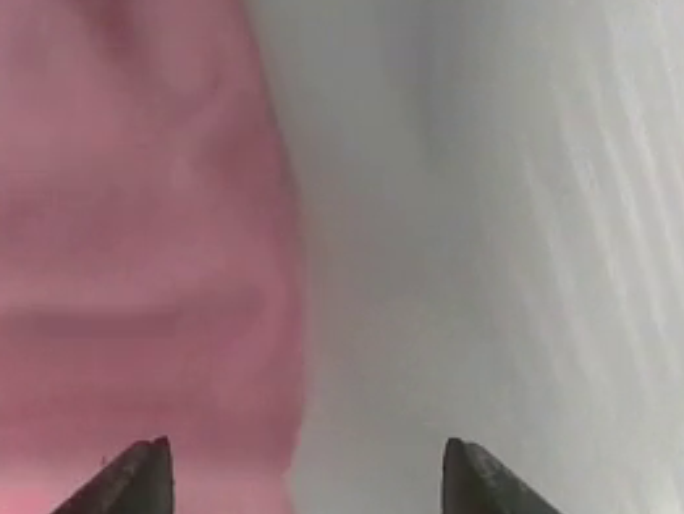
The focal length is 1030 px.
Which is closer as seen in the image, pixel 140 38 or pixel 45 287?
pixel 140 38

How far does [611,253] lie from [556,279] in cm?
1.0

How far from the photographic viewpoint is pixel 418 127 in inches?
6.52

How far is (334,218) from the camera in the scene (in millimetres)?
176

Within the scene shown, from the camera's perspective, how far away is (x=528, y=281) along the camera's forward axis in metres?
0.174

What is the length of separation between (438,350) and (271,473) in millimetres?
49

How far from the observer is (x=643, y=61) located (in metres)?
0.155

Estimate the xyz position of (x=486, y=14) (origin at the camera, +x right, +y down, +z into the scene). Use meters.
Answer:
(0.021, -0.036, 0.156)

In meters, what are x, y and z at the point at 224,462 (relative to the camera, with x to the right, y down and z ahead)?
(-0.025, 0.043, 0.210)

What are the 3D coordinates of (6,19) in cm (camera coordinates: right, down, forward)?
(-5.7, -4.0, 17.2)

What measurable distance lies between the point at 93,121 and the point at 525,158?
0.243 feet

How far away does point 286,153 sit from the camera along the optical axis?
172 mm

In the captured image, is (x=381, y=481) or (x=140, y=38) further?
(x=381, y=481)

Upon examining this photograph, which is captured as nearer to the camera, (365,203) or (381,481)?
(365,203)

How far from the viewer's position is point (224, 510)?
21.7 centimetres

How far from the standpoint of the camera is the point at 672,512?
7.54 inches

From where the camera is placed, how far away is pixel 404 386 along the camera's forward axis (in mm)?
190

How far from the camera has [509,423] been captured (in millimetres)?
189

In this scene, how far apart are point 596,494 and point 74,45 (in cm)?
12.6

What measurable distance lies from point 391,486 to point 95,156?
0.087 m

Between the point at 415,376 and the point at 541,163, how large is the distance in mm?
48
